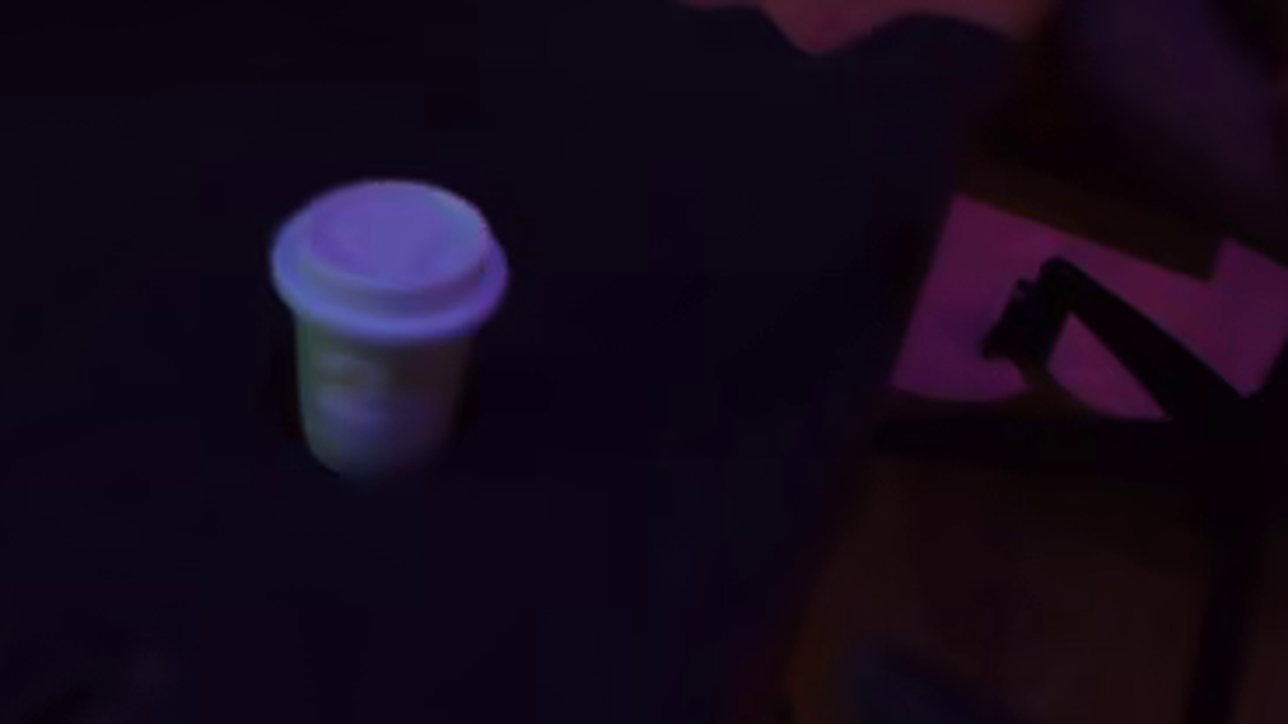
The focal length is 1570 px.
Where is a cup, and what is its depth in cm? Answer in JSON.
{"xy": [390, 267], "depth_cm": 23.7}
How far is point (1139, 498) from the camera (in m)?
1.378
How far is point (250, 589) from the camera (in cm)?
23.7
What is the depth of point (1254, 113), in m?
0.936
